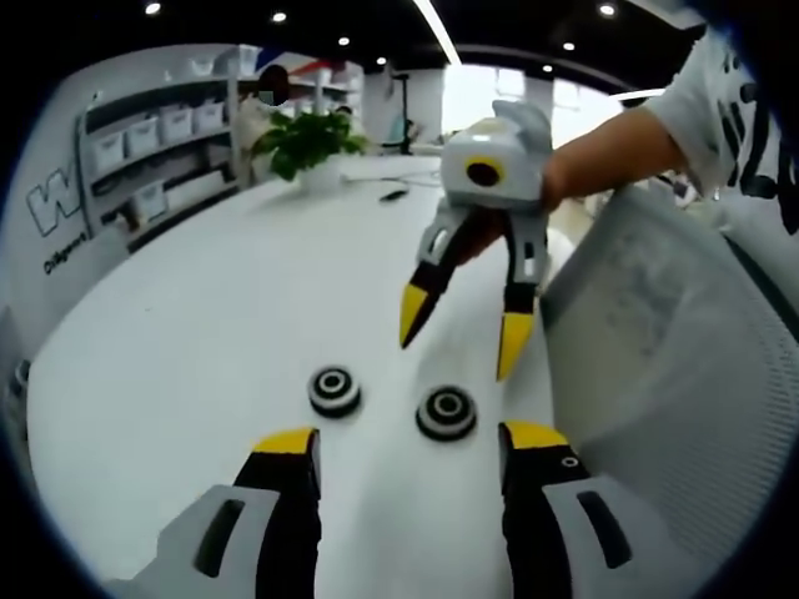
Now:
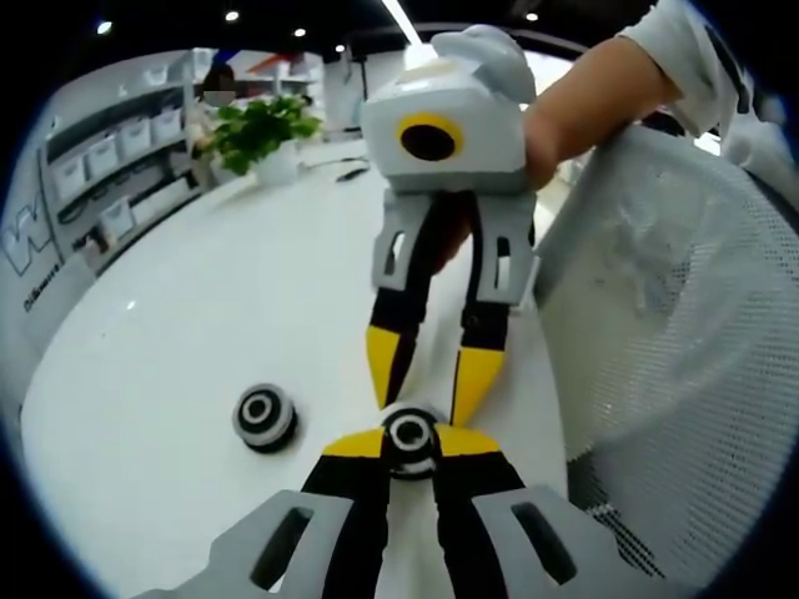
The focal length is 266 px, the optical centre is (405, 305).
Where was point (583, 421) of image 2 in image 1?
[576, 421]
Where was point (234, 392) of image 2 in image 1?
[300, 370]
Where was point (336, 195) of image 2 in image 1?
[379, 212]
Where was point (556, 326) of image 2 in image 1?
[561, 345]
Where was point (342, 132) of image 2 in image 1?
[378, 147]
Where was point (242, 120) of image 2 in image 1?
[293, 129]
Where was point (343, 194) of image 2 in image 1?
[387, 212]
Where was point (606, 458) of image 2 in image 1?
[593, 455]
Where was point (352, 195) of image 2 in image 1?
[395, 214]
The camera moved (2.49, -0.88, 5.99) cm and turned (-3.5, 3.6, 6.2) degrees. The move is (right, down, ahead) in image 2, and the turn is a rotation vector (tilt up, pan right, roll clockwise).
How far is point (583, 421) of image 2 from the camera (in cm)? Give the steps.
In image 1: (576, 421)
Lens distortion: too large to triangulate
Depth by eye ≈ 16.1 cm
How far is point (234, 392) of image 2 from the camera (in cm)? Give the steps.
In image 1: (300, 370)
Lens distortion: too large to triangulate
Depth by eye ≈ 16.0 cm
